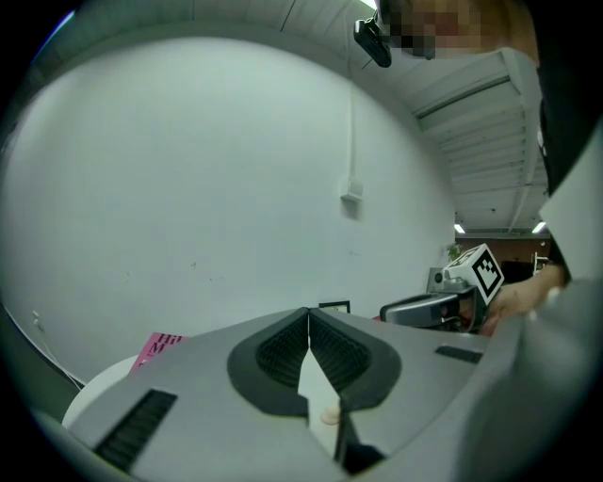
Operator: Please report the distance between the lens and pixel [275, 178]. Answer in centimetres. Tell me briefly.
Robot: The depth of pixel [275, 178] is 45.8 centimetres.
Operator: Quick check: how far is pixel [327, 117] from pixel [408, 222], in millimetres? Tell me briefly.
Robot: Pixel [408, 222] lies at a distance from pixel [327, 117] of about 764 millimetres.
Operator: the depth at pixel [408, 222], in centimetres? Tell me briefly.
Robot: Relative to the camera, pixel [408, 222] sits at a depth of 78.1 centimetres.
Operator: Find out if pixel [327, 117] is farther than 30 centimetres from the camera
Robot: Yes
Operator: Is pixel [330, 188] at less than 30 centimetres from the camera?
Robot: No
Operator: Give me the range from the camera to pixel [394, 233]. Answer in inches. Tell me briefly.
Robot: Along the camera's viewing axis, pixel [394, 233] is 28.1 inches out.
